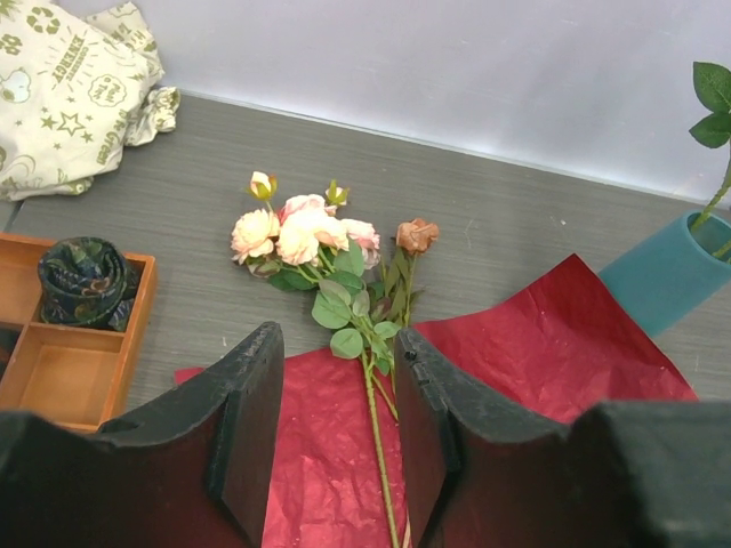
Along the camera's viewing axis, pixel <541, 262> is 698 mm out.
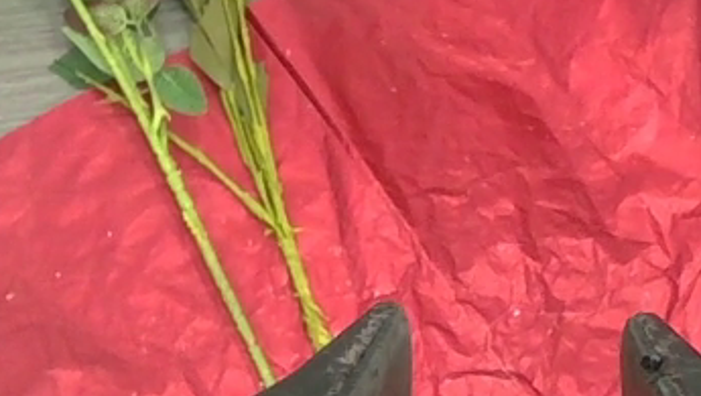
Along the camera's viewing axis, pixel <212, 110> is 435 mm out.
